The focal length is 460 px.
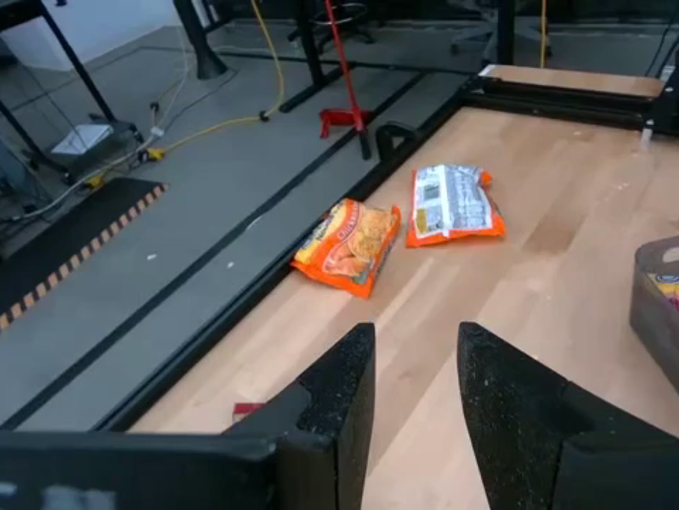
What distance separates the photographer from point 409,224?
0.607 meters

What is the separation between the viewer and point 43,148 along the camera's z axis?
118.95 inches

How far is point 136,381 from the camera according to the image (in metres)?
1.650

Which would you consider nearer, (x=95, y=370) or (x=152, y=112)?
(x=95, y=370)

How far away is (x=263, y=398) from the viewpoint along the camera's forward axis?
1.539ft

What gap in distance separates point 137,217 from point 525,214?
7.481ft

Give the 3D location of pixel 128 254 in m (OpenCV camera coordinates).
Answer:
(-0.998, -0.003, 2.240)

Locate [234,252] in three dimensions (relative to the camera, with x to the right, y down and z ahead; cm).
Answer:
(-45.8, -0.9, 205.2)

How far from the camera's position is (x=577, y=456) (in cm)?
5.2

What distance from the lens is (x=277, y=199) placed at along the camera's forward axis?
2.264 metres

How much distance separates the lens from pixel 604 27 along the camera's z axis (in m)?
2.842

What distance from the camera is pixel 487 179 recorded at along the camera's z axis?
24.61 inches

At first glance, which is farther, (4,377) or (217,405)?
(4,377)

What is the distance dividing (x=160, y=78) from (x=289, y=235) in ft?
8.699

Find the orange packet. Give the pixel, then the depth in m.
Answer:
[345,244], 0.562 m

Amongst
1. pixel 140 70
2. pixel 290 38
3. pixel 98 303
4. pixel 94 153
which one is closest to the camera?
pixel 98 303

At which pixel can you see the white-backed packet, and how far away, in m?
(453,206), 0.581 m

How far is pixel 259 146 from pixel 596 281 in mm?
2440

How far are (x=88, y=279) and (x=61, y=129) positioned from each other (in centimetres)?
154.2
